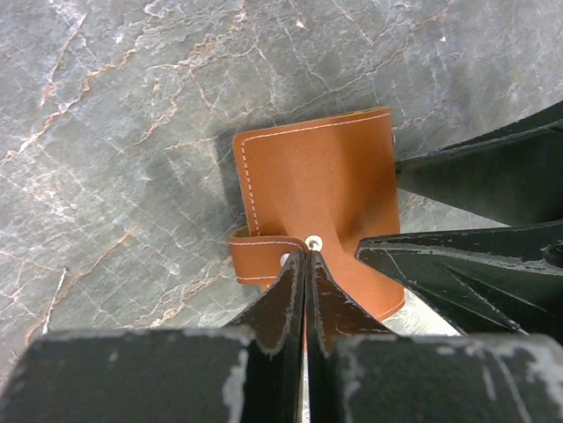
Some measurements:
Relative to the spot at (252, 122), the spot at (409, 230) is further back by 41 millimetres.
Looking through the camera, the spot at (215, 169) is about 167 millimetres away.
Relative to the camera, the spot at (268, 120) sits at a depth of 169 millimetres.
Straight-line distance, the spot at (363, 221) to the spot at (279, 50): 84 millimetres.
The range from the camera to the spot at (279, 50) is 164 millimetres.
